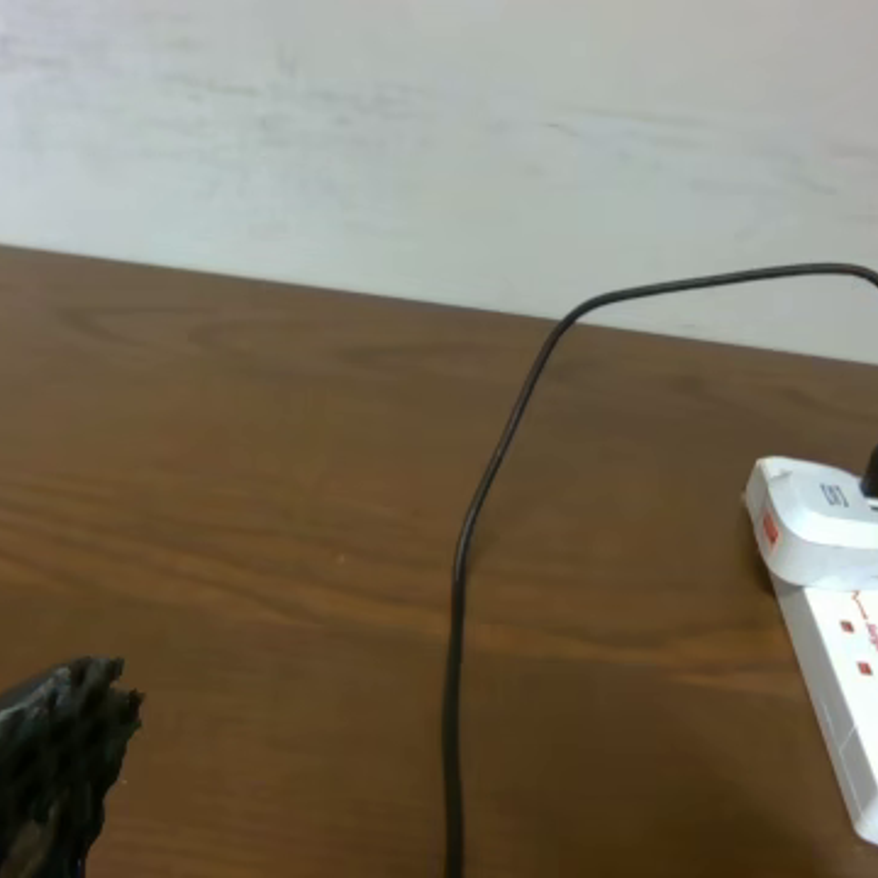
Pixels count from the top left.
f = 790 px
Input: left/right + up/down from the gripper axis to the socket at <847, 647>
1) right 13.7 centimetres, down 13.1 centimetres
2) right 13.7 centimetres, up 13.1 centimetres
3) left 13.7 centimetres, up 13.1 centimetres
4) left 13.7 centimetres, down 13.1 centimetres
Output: 1) right 13.7 centimetres, down 13.1 centimetres
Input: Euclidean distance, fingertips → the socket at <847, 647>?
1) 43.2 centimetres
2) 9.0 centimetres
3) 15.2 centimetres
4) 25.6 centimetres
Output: 4) 25.6 centimetres
